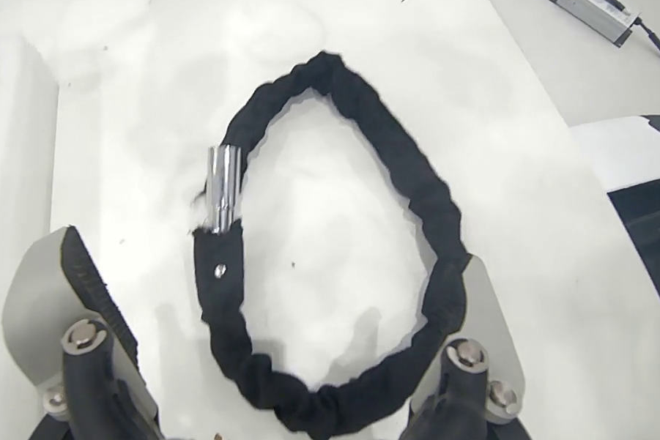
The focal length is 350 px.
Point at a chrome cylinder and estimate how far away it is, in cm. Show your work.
Location: (223, 185)
Edge pixels: (220, 233), (224, 145)
Apparent span = √((224 − 220)² + (233 − 145)²) = 88 px
Actual span ≈ 5.0 cm
Depth = focal length × actual span ÷ apparent span = 350 × 5.0 ÷ 88 = 19.9 cm
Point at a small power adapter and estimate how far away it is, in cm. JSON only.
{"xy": [584, 0], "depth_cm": 109.8}
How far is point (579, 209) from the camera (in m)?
0.235
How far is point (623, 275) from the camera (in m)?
0.219
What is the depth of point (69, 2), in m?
0.305
